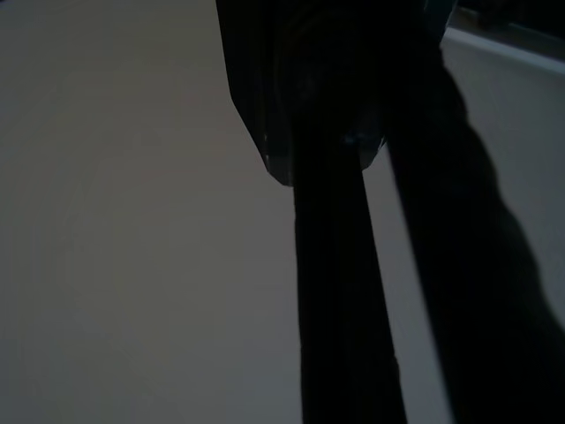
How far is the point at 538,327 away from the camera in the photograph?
38 millimetres

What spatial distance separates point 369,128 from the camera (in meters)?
0.06

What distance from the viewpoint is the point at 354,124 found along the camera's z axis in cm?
6.3

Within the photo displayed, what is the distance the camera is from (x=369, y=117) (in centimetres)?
6.3
